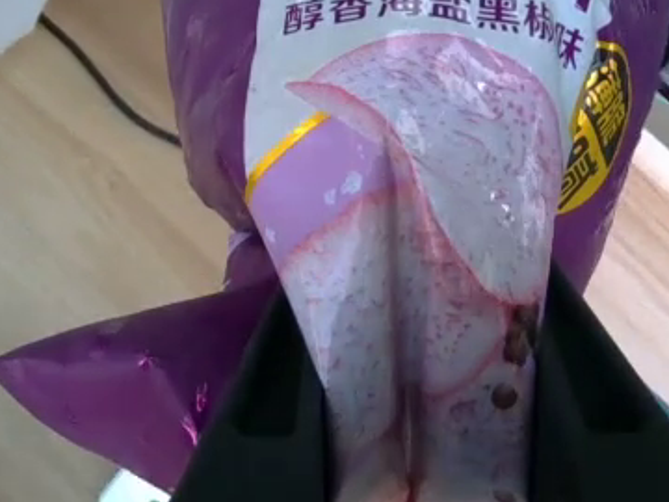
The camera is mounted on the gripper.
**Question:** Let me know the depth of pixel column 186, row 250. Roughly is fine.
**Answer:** 14 in

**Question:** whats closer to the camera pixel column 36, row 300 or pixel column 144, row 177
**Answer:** pixel column 36, row 300

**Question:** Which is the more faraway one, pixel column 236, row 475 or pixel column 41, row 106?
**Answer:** pixel column 41, row 106

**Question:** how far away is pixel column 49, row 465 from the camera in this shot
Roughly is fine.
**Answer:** 9 in

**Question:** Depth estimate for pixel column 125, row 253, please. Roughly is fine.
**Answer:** 13 in

